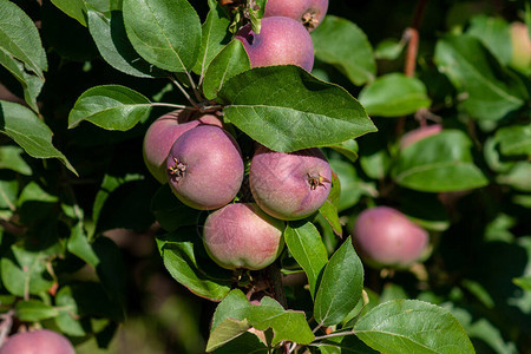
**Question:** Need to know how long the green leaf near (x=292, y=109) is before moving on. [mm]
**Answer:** Approximately 82 mm.

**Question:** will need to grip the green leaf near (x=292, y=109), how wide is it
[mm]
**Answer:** Around 44 mm, I'd say.

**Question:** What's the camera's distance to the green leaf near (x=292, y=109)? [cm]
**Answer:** Approximately 42.8 cm.

